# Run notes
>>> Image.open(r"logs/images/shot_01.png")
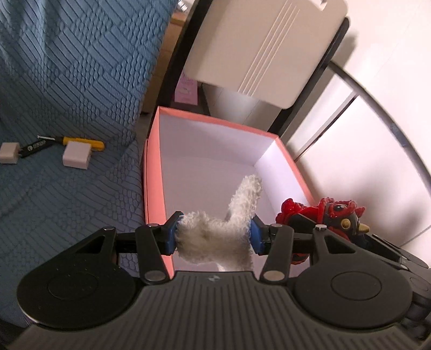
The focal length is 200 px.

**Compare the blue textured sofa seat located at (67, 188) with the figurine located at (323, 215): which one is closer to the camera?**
figurine

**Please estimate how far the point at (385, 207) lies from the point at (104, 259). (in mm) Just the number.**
494

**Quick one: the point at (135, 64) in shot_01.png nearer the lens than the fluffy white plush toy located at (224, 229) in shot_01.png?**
nope

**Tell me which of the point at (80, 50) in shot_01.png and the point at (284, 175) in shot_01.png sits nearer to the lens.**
point at (80, 50) in shot_01.png

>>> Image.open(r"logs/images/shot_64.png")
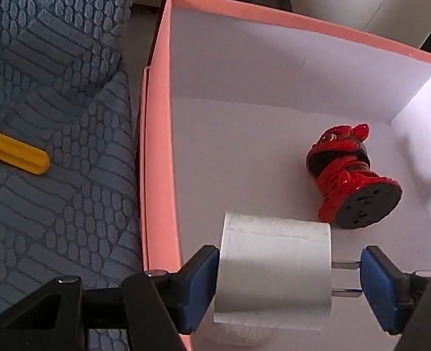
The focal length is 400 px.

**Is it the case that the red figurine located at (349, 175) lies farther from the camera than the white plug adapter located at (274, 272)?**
yep

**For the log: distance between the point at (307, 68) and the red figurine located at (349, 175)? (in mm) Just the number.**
120

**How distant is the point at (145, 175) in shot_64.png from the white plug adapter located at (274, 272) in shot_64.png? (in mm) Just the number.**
201

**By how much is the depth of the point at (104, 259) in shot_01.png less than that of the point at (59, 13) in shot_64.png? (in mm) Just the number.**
242

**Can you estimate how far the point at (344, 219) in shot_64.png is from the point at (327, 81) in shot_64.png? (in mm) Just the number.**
145

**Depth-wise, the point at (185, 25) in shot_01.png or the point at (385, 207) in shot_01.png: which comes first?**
point at (185, 25) in shot_01.png

